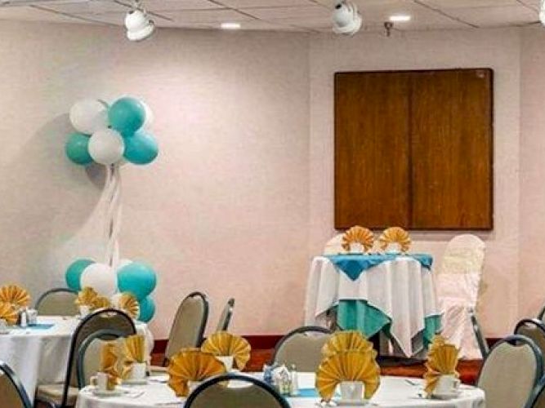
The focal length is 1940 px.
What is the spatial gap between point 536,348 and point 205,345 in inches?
46.9

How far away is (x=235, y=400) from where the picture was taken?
231 inches

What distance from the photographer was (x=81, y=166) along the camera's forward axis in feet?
43.9

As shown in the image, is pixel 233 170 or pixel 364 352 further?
pixel 233 170

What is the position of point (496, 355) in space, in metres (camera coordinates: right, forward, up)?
(0.83, 7.23, -0.56)

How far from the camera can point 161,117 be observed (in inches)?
544

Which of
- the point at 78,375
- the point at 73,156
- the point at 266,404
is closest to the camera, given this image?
the point at 266,404

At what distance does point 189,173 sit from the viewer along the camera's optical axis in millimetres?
14019

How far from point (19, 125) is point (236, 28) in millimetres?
1772

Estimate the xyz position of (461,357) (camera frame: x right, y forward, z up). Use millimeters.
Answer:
(1274, 13168, -1035)

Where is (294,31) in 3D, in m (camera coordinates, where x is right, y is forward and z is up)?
(0.16, 14.16, 1.26)

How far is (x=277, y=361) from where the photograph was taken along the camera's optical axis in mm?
7797

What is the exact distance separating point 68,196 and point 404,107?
2557 mm

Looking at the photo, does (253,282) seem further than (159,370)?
Yes

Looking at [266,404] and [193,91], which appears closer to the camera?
[266,404]

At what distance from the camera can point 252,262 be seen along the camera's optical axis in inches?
563

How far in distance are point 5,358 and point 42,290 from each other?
3.95 meters

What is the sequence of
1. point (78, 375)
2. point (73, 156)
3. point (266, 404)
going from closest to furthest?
1. point (266, 404)
2. point (78, 375)
3. point (73, 156)

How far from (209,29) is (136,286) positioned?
2161 mm

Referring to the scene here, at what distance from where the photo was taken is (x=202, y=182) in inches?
554

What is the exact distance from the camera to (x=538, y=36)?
13765 millimetres

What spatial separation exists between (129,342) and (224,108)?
709 cm

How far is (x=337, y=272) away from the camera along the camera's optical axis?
1265 centimetres
